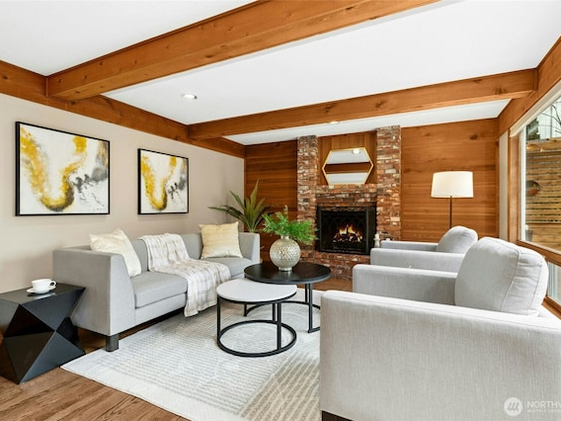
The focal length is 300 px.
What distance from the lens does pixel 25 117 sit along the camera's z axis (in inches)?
109

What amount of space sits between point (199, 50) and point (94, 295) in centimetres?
197

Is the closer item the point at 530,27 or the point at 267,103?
the point at 530,27

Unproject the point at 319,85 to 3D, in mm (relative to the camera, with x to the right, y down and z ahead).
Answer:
(400, -1287, 3098)

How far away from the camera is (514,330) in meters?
1.08

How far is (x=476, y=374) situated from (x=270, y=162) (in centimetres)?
505

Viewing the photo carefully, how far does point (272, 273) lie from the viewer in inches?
108

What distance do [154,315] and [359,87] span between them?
9.69ft

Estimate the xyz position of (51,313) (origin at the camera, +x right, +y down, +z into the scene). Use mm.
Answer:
(-1604, 723, 2096)

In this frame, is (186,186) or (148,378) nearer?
(148,378)

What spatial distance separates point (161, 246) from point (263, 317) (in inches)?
54.5

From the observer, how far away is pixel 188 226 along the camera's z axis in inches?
184

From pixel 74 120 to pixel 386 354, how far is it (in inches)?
142

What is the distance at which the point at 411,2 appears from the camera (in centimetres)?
157

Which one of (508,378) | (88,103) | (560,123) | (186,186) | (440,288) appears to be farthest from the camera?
(186,186)

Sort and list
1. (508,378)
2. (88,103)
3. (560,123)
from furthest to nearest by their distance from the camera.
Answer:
(88,103) → (560,123) → (508,378)

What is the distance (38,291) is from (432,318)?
2.54m

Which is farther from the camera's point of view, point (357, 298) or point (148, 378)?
point (148, 378)

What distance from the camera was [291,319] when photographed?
9.71 ft

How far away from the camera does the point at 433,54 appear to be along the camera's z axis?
2474 mm

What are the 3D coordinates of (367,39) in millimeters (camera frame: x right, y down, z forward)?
(644, -1265, 2223)

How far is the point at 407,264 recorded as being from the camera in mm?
2747

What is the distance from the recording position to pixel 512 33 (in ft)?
7.16
